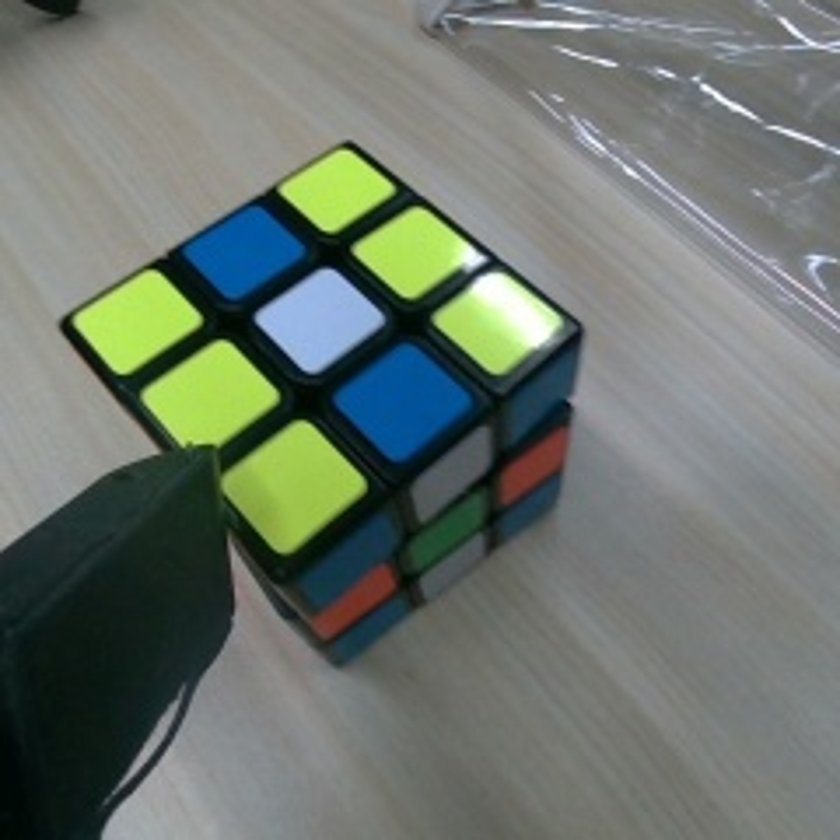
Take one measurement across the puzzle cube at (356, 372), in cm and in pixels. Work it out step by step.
Actual size ≈ 7.3 cm
Edge pixels: (232, 211), (490, 547)
Size in pixels = sqrt((490 - 232)^2 + (547 - 211)^2) = 424 px
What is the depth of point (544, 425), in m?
0.123
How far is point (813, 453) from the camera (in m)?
0.166
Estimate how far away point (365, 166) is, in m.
0.126
